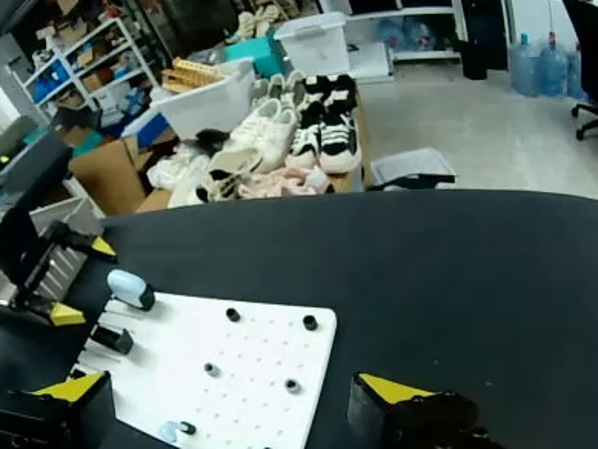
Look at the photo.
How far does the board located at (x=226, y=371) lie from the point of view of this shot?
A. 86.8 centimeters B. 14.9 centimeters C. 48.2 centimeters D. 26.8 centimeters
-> D. 26.8 centimeters
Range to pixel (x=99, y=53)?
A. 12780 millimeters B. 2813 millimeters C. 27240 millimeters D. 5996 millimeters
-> B. 2813 millimeters
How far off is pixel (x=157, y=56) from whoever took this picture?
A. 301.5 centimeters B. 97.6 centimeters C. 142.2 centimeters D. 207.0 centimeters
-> A. 301.5 centimeters
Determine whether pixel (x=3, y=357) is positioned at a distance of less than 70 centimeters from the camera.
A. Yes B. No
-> A. Yes
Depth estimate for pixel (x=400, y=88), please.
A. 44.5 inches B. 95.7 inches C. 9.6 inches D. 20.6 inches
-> B. 95.7 inches
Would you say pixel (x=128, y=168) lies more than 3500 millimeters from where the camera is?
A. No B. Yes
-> A. No
